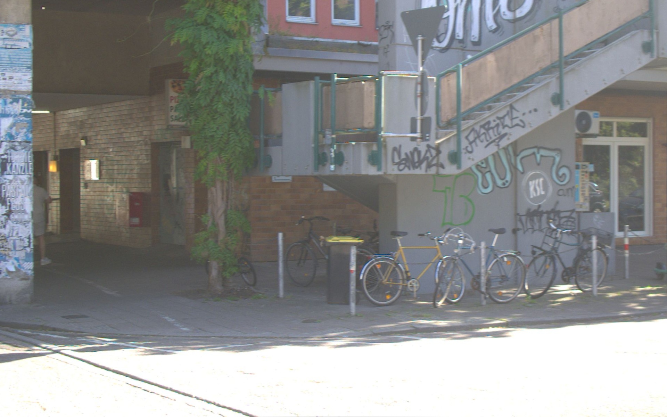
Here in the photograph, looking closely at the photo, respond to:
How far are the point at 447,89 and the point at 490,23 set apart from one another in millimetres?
2682

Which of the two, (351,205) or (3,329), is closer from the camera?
(3,329)

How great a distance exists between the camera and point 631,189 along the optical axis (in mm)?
26287

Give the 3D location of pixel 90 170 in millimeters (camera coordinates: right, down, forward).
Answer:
(-5849, -818, 28890)

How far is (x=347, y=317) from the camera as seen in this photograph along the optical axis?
15.3m

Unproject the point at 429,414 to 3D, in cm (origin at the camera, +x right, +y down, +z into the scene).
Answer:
(71, 151, 863)

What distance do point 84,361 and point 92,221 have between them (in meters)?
19.5

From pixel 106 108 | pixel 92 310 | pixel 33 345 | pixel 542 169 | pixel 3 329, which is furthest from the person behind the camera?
pixel 106 108

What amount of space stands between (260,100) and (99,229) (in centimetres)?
1246

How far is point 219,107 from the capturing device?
1712 centimetres

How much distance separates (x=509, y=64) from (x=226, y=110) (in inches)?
159

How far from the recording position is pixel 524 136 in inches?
659

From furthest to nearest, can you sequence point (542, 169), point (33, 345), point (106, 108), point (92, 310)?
1. point (106, 108)
2. point (542, 169)
3. point (92, 310)
4. point (33, 345)

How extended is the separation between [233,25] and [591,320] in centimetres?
639

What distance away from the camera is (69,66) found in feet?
79.5

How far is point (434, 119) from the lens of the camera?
15651mm

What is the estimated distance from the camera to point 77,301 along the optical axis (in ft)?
57.3

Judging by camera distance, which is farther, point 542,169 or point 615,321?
point 542,169

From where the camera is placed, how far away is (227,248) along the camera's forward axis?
17.2 meters

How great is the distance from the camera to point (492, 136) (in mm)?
16437

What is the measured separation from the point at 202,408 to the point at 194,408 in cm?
6

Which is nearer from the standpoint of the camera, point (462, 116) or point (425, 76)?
point (425, 76)

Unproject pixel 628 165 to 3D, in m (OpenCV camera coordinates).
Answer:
(6.52, -0.84, 26.11)
